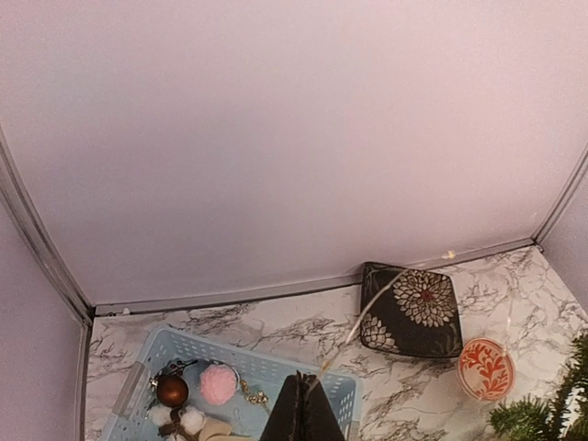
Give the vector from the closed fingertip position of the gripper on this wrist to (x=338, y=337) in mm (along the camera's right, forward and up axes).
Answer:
(64, 408, -135)

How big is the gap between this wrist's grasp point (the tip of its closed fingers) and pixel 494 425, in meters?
0.305

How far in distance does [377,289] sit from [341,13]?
1.528ft

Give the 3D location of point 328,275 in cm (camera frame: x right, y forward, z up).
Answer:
(5.6, 60.6, -9.6)

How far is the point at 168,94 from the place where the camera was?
0.306m

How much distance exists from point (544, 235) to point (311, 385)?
1006 mm

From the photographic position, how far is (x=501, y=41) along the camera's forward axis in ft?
1.112

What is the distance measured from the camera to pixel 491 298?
584 mm

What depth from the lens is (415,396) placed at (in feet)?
1.392

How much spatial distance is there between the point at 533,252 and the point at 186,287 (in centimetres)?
88.9

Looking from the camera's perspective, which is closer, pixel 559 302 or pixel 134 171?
pixel 134 171

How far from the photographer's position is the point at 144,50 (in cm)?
26.4

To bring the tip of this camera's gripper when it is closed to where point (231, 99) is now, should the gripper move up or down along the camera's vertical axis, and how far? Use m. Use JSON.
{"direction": "up", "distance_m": 0.199}

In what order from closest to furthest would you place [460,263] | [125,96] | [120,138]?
[125,96], [120,138], [460,263]

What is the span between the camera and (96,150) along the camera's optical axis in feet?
1.048

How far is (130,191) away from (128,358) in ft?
0.897

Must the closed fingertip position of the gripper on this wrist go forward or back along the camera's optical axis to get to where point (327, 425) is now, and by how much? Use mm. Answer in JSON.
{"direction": "back", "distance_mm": 30}

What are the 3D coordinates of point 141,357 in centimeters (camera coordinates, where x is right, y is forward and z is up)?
(-21.1, 35.3, -17.6)

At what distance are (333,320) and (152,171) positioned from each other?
380 millimetres

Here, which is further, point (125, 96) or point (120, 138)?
point (120, 138)

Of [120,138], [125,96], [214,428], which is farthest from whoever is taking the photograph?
[214,428]

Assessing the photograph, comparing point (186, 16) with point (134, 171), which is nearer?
point (186, 16)

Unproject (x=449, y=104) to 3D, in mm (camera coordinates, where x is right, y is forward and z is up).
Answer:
(224, 402, 182)

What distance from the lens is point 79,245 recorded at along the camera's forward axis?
40.3 cm

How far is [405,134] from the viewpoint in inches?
16.66

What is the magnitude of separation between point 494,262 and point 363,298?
1.298 feet

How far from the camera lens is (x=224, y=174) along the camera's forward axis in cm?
39.8
